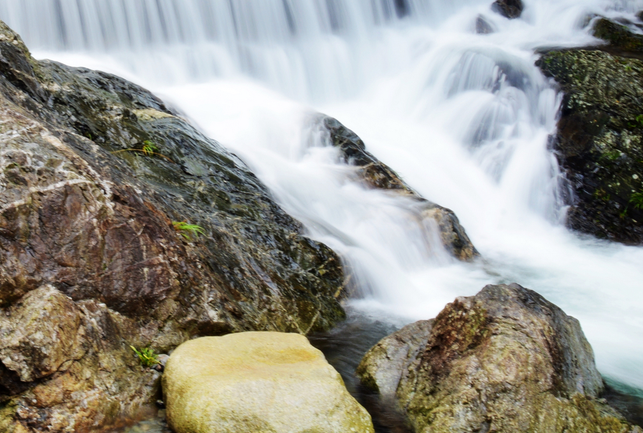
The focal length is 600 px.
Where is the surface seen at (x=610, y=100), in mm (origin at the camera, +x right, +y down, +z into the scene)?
(4251, -1701, 8770)

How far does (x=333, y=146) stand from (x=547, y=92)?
12.5 ft

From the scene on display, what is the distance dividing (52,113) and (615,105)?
7.57 metres

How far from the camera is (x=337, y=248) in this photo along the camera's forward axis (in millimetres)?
6067

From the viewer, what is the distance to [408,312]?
5879 millimetres

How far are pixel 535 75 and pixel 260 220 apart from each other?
616 centimetres

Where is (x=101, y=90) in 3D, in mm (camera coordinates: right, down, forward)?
(-2302, -1317, 6293)

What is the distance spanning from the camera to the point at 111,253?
3765mm

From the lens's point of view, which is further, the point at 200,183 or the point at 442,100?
the point at 442,100

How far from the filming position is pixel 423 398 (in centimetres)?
390

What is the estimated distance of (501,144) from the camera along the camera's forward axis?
939 centimetres

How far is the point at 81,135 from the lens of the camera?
4691 mm

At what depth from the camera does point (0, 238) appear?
11.3 ft

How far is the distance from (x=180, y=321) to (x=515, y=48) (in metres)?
9.04

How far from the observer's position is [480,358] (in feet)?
12.5

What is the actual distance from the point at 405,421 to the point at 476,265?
364cm

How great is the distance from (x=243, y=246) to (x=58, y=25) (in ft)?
23.4

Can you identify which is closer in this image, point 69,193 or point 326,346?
point 69,193

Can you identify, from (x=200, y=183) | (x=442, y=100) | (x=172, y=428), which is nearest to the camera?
(x=172, y=428)

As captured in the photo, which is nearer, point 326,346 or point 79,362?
point 79,362

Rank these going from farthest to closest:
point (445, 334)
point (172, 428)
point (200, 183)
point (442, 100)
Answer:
1. point (442, 100)
2. point (200, 183)
3. point (445, 334)
4. point (172, 428)

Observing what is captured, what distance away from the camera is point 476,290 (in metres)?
6.43

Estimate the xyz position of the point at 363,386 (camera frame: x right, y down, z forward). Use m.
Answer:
(0.30, 1.20, 4.29)
